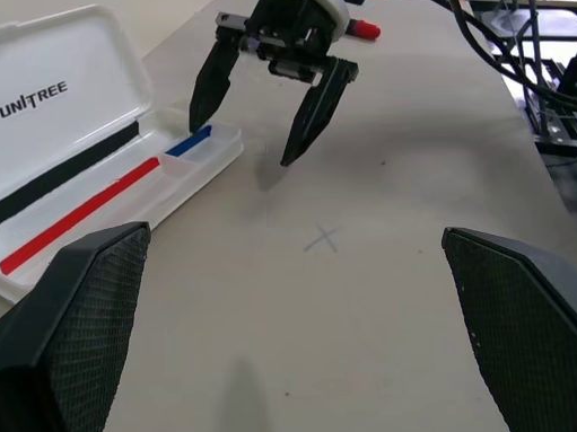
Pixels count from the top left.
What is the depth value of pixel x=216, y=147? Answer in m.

0.310 meters

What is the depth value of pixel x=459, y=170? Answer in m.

0.319 meters

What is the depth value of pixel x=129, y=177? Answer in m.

0.295 meters

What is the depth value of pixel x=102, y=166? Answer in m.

0.307 meters

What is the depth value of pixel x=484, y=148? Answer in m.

0.346 meters

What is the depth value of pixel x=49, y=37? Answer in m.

0.276 meters

